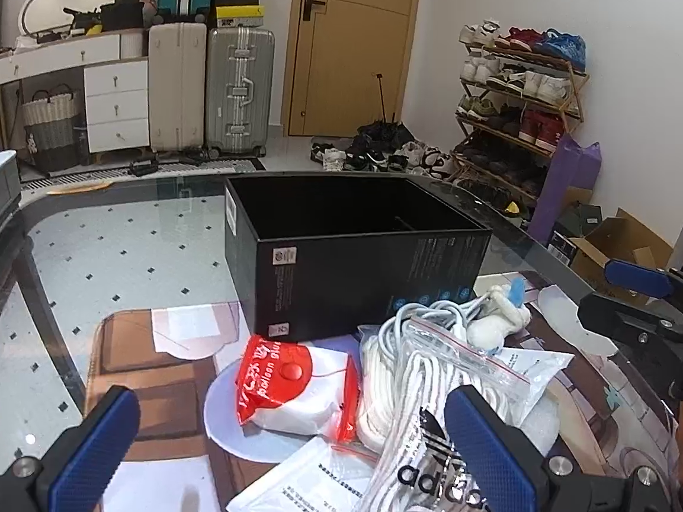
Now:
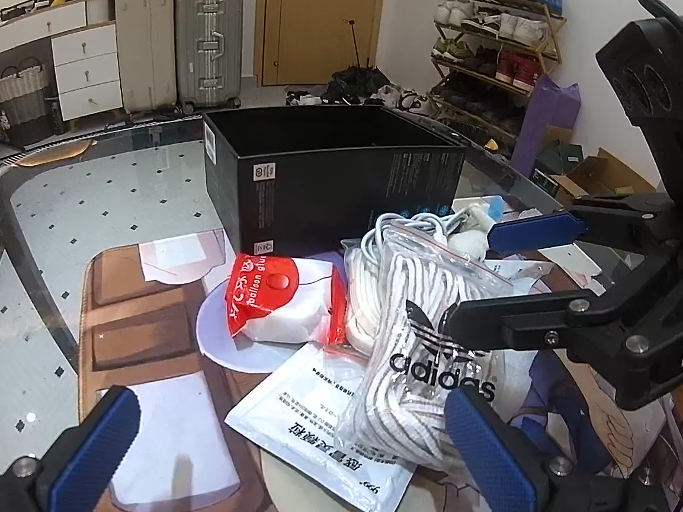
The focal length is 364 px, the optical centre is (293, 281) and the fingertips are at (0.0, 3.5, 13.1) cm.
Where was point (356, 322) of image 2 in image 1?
[367, 418]
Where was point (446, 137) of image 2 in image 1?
[471, 216]
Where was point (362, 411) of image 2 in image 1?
out of view
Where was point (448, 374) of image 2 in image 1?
[455, 486]
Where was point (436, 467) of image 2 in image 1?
out of view
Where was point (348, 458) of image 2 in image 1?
out of view
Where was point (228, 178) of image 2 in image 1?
[247, 255]
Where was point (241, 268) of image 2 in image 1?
[254, 354]
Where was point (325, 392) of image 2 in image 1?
[330, 489]
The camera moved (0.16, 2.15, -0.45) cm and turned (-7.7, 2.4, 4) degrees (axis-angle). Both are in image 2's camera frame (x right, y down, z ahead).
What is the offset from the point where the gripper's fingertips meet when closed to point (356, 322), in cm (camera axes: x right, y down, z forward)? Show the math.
Match in image 1: (367, 418)
Lens distortion: too large to triangulate
Estimated depth ≈ 18.4 cm
Right of the camera = (x - centre x) * depth / focal length = (356 - 293) * 18.4 / 364 = 3.2 cm
Down from the camera = (y - centre y) * depth / focal length = (322 - 281) * 18.4 / 364 = 2.1 cm
From the fingertips = (right, down, depth) - fingertips = (3.2, 2.1, 18.4) - (0.0, 3.5, 13.1) = (3.2, -1.4, 5.3) cm
If I closed now, would that point be between the fingertips? no
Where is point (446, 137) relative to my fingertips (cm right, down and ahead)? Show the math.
Match in image 1: (471, 216)
Lens distortion: too large to triangulate
Estimated depth ≈ 25.1 cm
Right of the camera ≈ 12.0 cm
Down from the camera ≈ -11.3 cm
From the fingertips = (right, down, depth) - fingertips = (12.0, -11.3, 25.1) - (0.0, 3.5, 13.1) = (12.0, -14.8, 12.0) cm
If I closed now, would that point be between the fingertips? no
